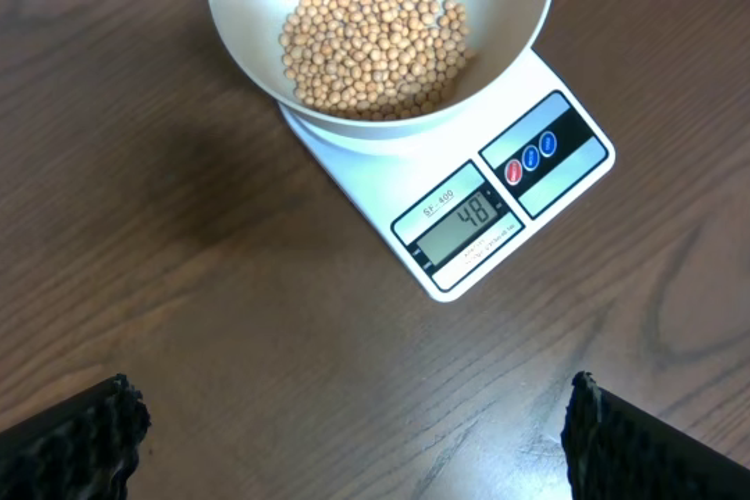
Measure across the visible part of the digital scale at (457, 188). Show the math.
True size ≈ 15.3 cm
Edges: (360, 209), (539, 60)
Size in the image = sqrt((539 - 360)^2 + (209 - 60)^2) = 233 px
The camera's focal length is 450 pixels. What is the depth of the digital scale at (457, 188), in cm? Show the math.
Depth = focal length * true size / size in the image = 450 * 15.3 / 233 = 29.5 cm
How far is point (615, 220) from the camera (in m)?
0.302
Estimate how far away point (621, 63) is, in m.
0.317
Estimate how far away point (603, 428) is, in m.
0.086
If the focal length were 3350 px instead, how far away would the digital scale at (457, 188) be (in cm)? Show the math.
Depth = focal length * true size / size in the image = 3350 * 15.3 / 233 = 220.0 cm
